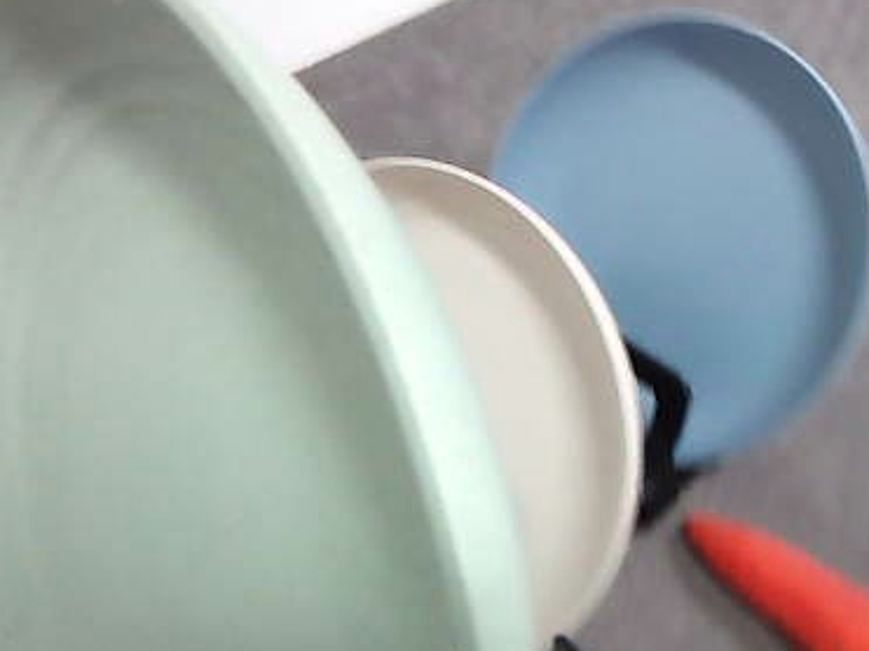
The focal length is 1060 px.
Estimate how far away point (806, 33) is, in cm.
79.7
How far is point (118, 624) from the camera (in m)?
0.20
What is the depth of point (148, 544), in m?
0.19
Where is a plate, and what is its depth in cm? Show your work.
Pixel: (680, 146)
Edge pixels: (598, 36), (827, 382)
Span in the image = sqrt((827 - 598)^2 + (382 - 36)^2) = 415 px
Actual span ≈ 18.4 cm
Depth = focal length * actual span / span in the image = 1060 * 18.4 / 415 = 47.0 cm
